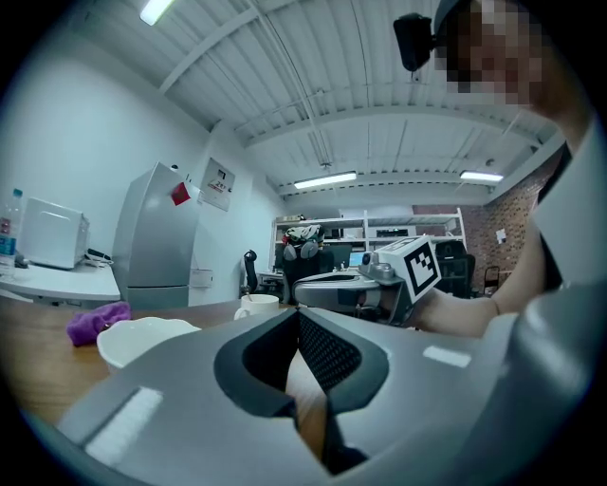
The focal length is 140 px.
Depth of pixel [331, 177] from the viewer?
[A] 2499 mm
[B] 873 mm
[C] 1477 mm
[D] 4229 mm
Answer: A
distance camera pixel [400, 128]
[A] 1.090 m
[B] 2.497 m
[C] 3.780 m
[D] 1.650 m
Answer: D
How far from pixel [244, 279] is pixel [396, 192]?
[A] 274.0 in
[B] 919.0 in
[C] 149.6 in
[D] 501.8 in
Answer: C
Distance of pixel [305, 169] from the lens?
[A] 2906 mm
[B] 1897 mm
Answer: A
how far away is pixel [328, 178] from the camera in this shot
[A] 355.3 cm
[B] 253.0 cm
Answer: B
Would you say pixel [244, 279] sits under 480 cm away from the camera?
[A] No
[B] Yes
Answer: B
